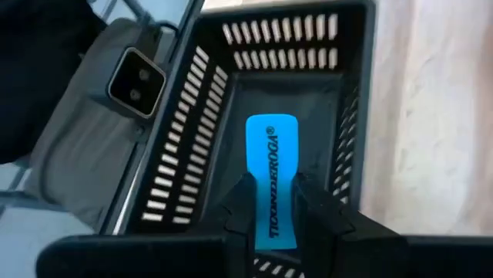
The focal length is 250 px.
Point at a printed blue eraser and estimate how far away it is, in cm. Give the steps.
Pixel: (271, 127)
Edges: (272, 114), (272, 249)
Size in the image = 249 − 114 = 135 px
True size ≈ 5.4 cm
Depth = focal length × true size / size in the image = 250 × 5.4 / 135 = 10.0 cm
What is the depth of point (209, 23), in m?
0.184
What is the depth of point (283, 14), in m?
0.158
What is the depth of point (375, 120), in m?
0.159
